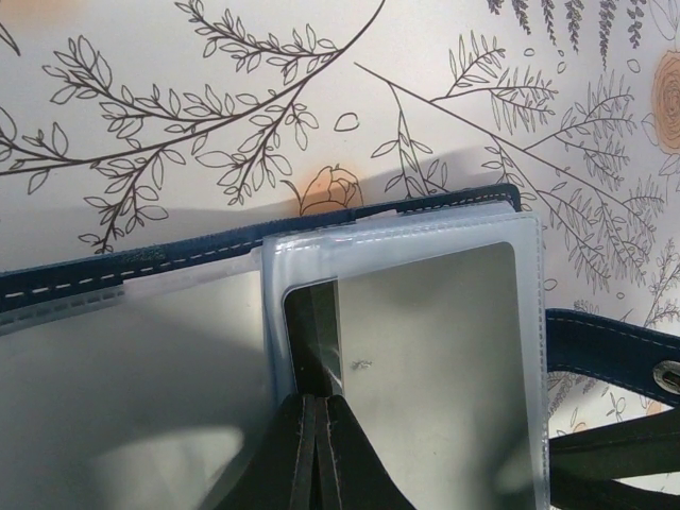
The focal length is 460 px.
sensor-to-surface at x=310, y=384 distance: 3.7 inches
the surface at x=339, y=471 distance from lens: 2.5 inches
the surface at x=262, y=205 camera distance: 3.7 inches
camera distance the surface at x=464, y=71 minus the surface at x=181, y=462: 1.5 inches
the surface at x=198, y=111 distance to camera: 3.3 inches
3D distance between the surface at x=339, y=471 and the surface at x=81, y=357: 1.8 inches
